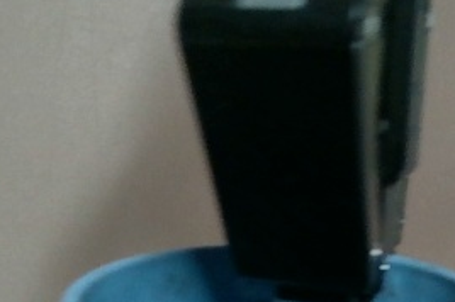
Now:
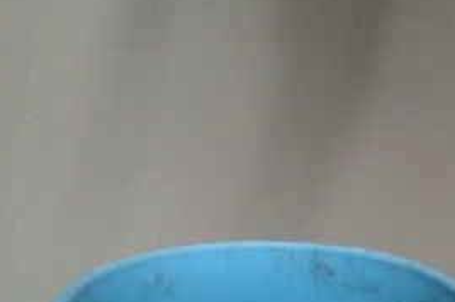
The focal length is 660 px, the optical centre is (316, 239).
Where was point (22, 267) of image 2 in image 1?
out of view
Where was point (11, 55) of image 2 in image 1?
out of view
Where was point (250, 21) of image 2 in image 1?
out of view
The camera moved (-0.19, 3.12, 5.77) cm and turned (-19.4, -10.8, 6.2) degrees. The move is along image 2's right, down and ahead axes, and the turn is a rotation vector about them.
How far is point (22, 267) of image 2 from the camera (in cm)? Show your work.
In image 1: out of view, so can't triangulate
Depth ~ 43.0 cm
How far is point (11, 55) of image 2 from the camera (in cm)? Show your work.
In image 1: out of view, so can't triangulate
Depth ~ 39.7 cm
